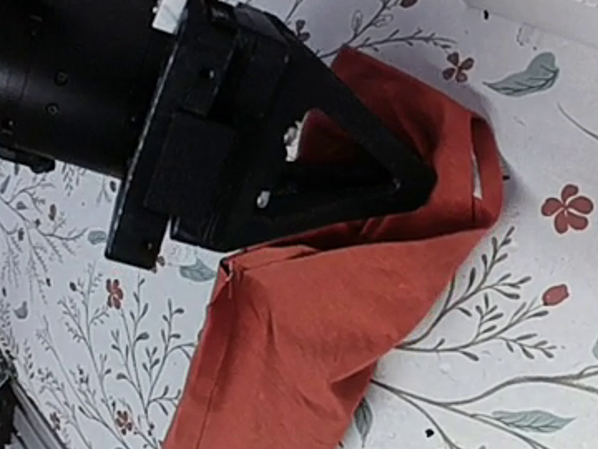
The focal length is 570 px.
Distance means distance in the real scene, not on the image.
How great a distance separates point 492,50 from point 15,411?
1.433ft

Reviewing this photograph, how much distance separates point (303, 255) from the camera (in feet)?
0.685

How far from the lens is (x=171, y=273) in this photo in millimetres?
293

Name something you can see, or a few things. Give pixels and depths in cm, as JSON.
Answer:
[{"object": "underwear", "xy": [309, 330], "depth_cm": 20.9}]

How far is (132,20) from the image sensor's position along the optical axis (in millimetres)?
143

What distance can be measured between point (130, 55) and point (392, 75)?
0.101 m

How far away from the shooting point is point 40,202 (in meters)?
0.395

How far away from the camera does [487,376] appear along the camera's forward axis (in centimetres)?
18.8

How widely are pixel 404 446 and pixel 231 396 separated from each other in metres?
0.082

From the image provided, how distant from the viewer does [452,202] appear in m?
0.186

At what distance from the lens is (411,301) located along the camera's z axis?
7.40 inches

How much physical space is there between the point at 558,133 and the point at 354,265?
8.4 centimetres

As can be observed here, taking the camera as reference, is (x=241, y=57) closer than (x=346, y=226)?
Yes

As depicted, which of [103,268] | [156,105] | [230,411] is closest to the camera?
[156,105]

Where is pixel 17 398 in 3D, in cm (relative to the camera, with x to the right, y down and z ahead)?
(-23.3, 14.1, 41.2)

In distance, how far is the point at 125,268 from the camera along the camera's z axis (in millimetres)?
321

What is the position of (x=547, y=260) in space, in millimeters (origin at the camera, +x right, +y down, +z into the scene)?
(84, 12, 178)

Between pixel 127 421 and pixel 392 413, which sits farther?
pixel 127 421
